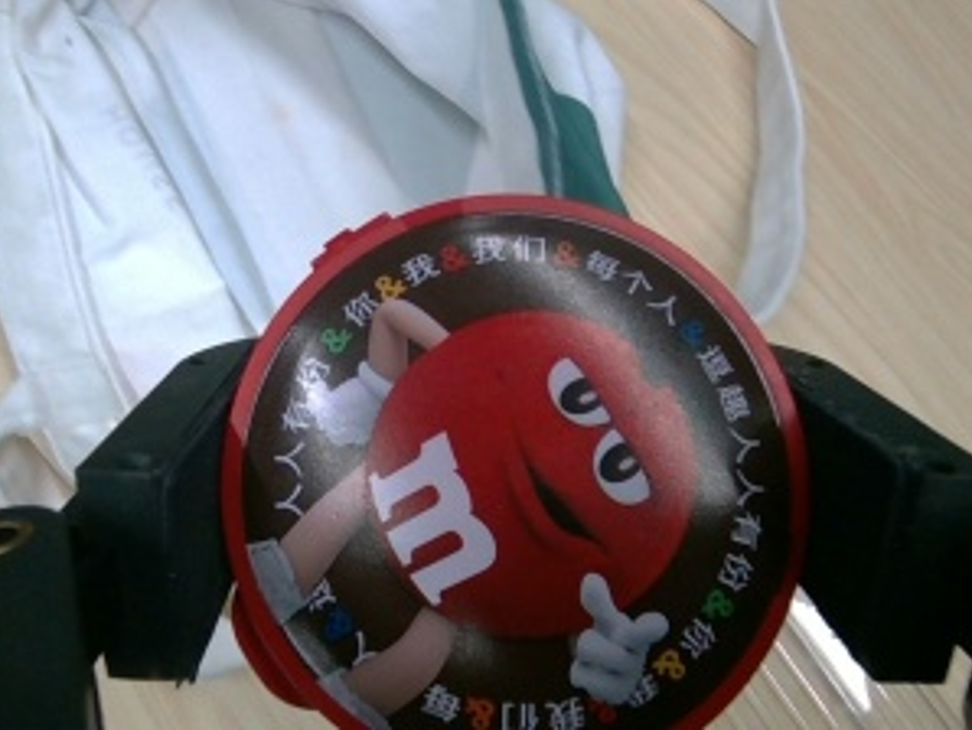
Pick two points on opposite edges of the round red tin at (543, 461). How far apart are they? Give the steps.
True span ~ 6.1 cm
Opposite edges: (226, 458), (803, 464)
Span in pixels = sqrt((803 - 226)**2 + (464 - 458)**2) = 577 px
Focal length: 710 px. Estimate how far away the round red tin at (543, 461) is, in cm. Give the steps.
Distance from the camera = focal length * true span / span in pixels = 710 * 6.1 / 577 = 7.5 cm
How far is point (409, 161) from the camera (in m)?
0.312
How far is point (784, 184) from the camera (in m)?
0.300
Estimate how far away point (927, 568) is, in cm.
6.5
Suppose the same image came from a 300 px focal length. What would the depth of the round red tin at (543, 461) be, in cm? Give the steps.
Distance from the camera = focal length * true span / span in pixels = 300 * 6.1 / 577 = 3.2 cm
